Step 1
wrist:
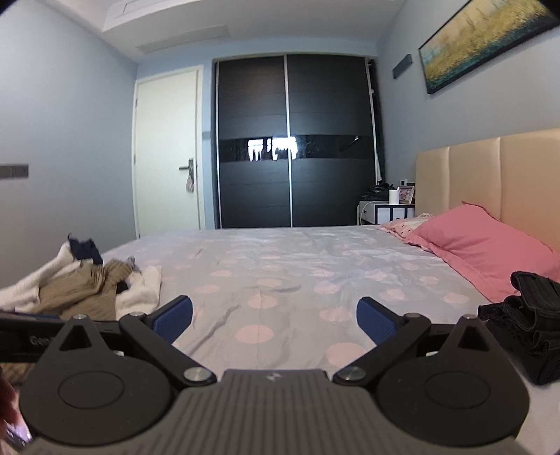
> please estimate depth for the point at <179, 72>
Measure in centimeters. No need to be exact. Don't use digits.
Two hundred forty-two centimetres
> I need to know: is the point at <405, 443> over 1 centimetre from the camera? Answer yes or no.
Yes
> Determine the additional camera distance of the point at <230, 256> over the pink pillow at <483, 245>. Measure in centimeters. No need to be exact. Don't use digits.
Thirty-eight centimetres
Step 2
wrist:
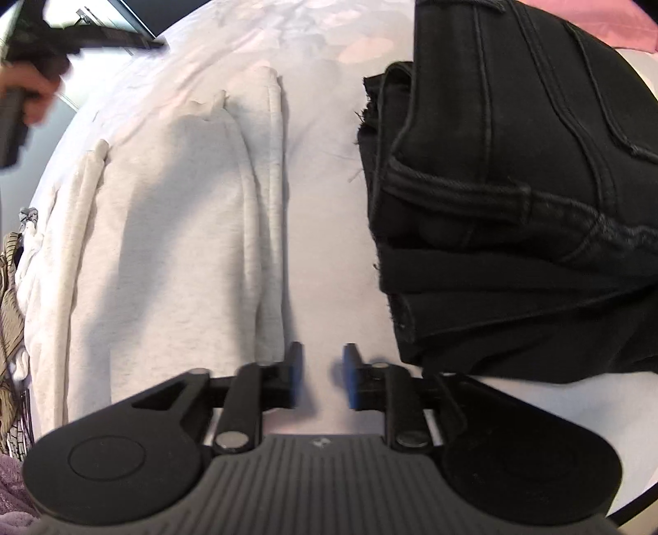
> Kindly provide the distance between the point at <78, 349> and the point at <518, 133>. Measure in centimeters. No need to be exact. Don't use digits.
Forty-seven centimetres
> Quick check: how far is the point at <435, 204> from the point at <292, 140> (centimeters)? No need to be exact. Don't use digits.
Twenty-two centimetres
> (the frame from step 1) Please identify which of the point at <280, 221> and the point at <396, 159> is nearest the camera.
The point at <396, 159>
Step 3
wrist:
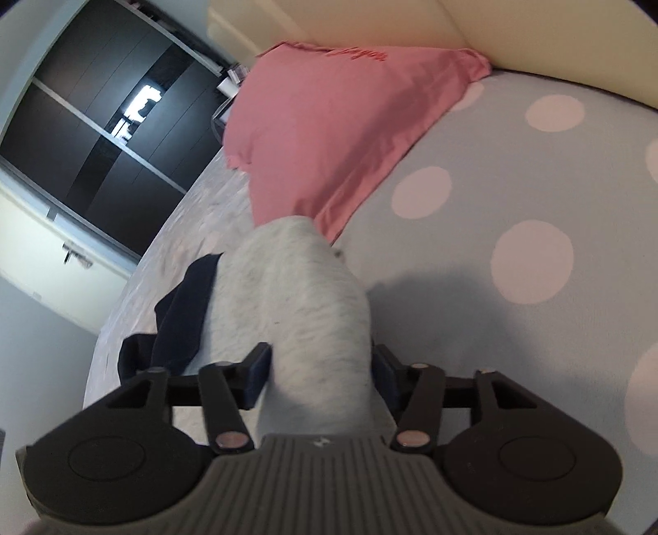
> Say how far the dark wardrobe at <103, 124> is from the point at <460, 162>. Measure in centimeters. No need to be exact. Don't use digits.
Two hundred sixty centimetres
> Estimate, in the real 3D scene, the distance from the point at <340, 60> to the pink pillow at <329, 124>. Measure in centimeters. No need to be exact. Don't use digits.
Fourteen centimetres
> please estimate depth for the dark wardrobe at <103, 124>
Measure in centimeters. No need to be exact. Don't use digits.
One hundred seventy-four centimetres
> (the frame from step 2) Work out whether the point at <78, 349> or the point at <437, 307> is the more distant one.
The point at <78, 349>
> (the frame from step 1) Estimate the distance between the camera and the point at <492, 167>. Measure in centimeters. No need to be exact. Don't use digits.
Ninety centimetres
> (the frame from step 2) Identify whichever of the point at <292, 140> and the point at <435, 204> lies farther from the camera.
The point at <292, 140>
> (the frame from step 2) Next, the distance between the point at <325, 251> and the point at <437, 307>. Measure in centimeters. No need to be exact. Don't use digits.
Twelve centimetres
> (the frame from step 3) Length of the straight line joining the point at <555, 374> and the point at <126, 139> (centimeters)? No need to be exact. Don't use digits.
Two hundred sixty-nine centimetres
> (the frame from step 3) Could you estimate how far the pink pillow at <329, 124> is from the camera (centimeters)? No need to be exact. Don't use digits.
Thirty-eight centimetres
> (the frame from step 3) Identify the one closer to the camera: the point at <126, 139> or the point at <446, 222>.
The point at <446, 222>
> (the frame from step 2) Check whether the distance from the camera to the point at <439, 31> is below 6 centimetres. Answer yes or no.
No
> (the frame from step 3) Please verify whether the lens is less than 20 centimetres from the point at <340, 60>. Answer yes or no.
No
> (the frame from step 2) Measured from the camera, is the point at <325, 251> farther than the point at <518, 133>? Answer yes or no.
Yes
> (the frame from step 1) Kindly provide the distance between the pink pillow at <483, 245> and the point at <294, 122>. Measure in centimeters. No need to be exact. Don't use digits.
Two hundred twenty-seven centimetres
